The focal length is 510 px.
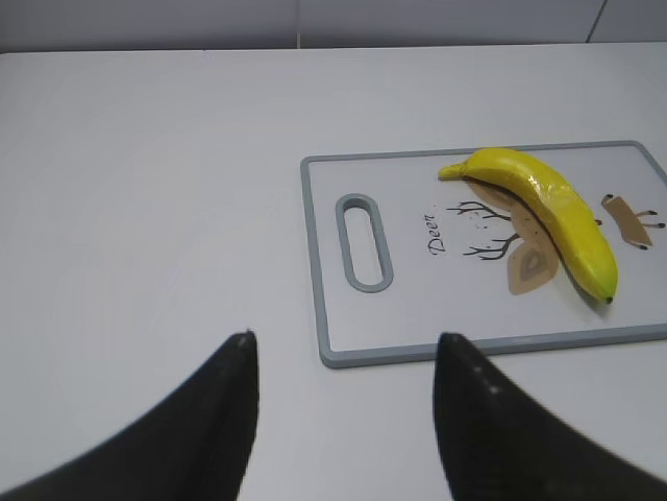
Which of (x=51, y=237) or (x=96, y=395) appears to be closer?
(x=96, y=395)

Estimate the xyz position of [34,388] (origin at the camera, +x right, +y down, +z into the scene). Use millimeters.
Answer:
(-211, 107, 363)

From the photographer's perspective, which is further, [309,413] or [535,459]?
[309,413]

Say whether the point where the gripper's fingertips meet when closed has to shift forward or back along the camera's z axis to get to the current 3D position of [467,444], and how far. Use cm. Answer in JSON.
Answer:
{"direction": "back", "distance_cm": 2.5}

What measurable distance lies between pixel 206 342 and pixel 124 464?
0.33 m

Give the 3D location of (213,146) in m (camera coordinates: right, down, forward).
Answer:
(-0.130, -0.094, 0.542)

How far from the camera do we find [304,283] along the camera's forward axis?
1.400 feet

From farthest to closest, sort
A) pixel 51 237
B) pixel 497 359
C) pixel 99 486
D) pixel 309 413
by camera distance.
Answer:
pixel 51 237, pixel 497 359, pixel 309 413, pixel 99 486

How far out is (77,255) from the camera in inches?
17.39

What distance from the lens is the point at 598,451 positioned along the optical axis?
2.88 inches

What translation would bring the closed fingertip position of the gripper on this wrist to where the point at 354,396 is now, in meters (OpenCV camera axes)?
(0.011, 0.081, 0.244)

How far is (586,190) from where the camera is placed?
503mm

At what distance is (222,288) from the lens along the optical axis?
421 mm

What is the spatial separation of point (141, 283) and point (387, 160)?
263 mm

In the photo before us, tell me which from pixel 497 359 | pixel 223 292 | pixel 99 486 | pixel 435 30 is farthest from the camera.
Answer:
pixel 435 30

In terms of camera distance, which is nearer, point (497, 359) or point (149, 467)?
point (149, 467)

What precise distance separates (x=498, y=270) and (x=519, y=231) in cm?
5.3

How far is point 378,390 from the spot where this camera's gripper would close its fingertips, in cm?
26.2

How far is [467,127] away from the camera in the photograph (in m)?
0.57

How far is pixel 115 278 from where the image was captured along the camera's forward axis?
16.78 inches

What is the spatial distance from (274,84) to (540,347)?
1.384 feet

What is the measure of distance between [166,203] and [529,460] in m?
0.46

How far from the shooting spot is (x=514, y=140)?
1.827 ft

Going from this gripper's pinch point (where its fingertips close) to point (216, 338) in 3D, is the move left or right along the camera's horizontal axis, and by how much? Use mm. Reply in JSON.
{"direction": "left", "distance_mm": 94}

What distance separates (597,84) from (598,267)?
1.093 ft

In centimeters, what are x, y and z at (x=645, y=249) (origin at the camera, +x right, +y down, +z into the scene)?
(27.3, 1.2, 45.4)

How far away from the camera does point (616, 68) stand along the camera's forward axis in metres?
0.66
